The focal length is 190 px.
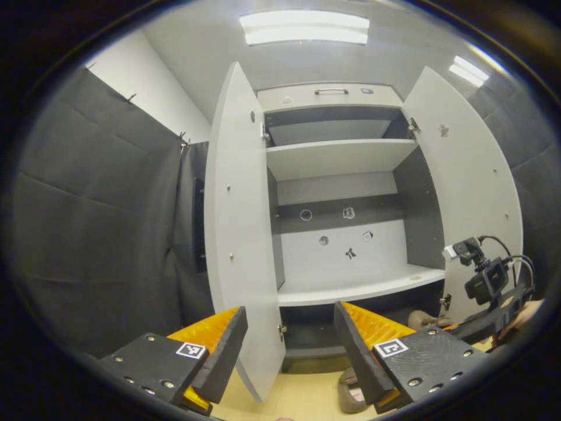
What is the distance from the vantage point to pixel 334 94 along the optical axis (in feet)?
1.760

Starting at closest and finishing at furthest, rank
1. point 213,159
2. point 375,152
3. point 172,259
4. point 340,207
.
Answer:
point 213,159
point 375,152
point 340,207
point 172,259

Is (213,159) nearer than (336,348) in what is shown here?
Yes

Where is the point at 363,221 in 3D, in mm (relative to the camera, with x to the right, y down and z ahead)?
(326, 48, 680)

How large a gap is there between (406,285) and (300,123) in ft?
2.261

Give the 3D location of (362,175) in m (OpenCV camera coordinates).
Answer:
(0.337, -0.165, 0.711)

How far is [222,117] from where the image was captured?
9.81 inches

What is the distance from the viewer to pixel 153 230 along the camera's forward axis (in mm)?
900

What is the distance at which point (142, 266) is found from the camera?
75.2cm

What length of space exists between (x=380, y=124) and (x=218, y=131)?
2.207 ft

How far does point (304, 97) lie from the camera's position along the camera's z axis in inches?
21.80

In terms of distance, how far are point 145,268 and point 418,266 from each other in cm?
124.8

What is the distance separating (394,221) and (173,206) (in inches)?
49.33

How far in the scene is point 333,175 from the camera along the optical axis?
73.3 centimetres

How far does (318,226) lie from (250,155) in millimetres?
436

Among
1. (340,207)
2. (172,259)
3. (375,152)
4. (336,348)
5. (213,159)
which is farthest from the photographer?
(172,259)

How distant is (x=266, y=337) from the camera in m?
0.289

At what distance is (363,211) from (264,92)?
0.662m

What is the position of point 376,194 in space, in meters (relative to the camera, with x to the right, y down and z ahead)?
(0.388, -0.075, 0.688)

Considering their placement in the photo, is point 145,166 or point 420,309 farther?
point 145,166

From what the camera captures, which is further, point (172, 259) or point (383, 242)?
point (172, 259)

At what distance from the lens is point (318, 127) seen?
660 millimetres

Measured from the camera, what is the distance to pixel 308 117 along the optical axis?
60.0cm
